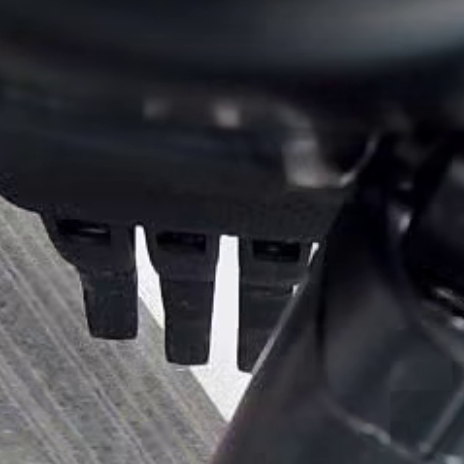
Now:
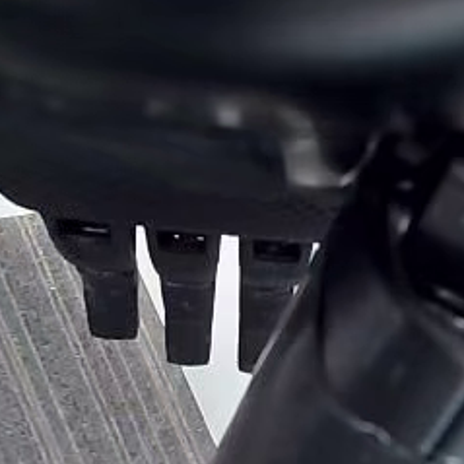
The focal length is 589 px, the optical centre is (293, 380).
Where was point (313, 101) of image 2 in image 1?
on the gripper
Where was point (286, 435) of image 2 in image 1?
on the gripper
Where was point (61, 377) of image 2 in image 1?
[28, 340]
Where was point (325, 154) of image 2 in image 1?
on the gripper
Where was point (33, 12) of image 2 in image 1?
on the gripper
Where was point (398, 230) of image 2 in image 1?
on the gripper
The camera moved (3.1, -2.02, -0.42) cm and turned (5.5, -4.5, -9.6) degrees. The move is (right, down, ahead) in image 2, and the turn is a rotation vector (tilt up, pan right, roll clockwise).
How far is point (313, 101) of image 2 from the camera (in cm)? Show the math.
In image 1: it moves with the camera, so can't triangulate
Depth by eye ≈ 5.2 cm
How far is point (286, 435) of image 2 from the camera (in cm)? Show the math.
In image 1: it moves with the camera, so can't triangulate
Depth by eye ≈ 6.0 cm
